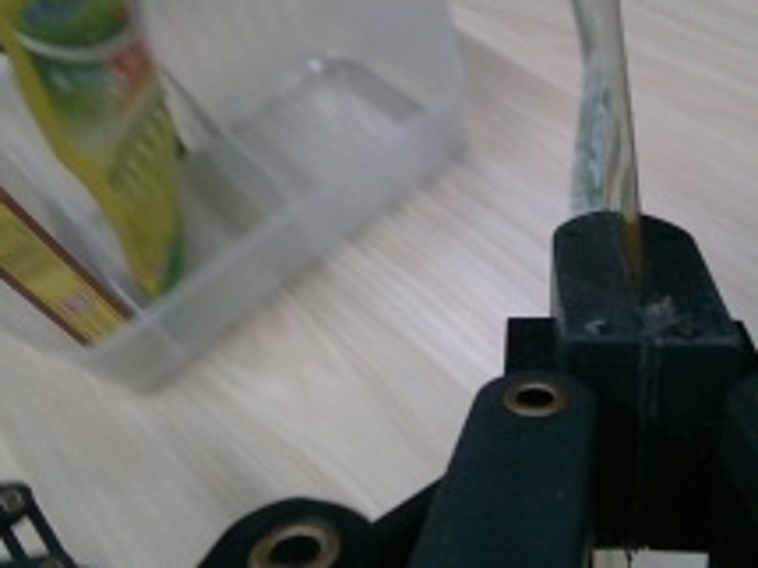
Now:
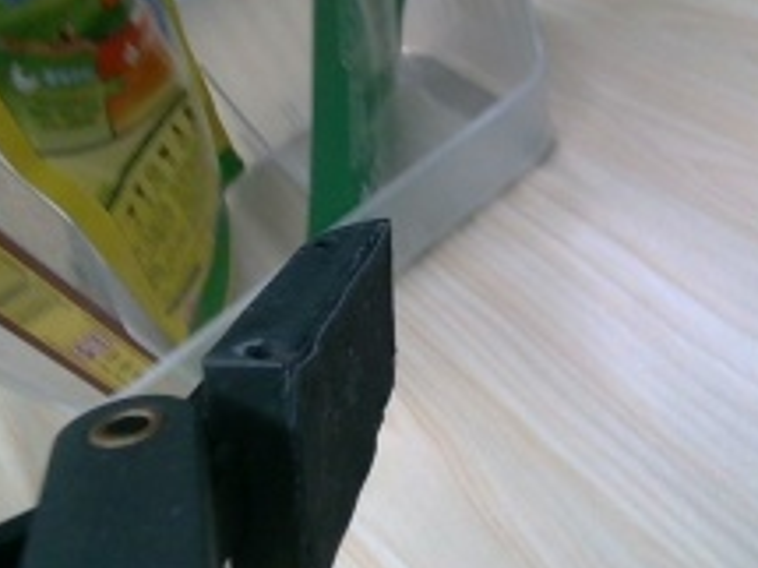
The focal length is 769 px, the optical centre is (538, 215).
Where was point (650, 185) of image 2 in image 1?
[544, 182]
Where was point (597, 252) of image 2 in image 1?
[500, 235]
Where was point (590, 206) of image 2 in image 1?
[495, 197]
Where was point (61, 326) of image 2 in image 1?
[55, 284]
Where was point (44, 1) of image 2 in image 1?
[68, 18]
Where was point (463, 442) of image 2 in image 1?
[393, 383]
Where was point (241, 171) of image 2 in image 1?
[184, 156]
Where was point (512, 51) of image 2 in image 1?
[433, 65]
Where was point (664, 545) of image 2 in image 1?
hidden
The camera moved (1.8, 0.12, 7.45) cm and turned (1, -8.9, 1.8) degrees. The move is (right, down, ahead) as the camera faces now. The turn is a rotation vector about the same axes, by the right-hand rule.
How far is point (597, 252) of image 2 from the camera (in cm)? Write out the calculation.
Match in image 1: (500, 235)
Lens distortion: small
Without the rotation = (500, 235) rotated by (-1, 8.9, -1.8) degrees = (621, 248)
Shift in x = 621 − 597 = 24 px
Pixels from centre = 621 − 538 = 83 px
Depth = (focal length × move right − pixels from centre × move ahead) ÷ shift = (769 × 1.8 − 83 × 7.45) ÷ 24 = (1384.2 − 618.35) ÷ 24 = 765.85 ÷ 24 = 31.9 cm
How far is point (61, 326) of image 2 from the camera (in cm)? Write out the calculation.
Match in image 1: (55, 284)
Lens distortion: small
Without the rotation = (55, 284) rotated by (-1, 8.9, -1.8) degrees = (210, 304)
Shift in x = 210 − 61 = 149 px
Pixels from centre = 210 − 538 = -328 px
Depth = (focal length × move right − pixels from centre × move ahead) ÷ shift = (769 × 1.8 − (-328) × 7.45) ÷ 149 = (1384.2 − (-2443.6)) ÷ 149 = 3827.8 ÷ 149 = 25.7 cm
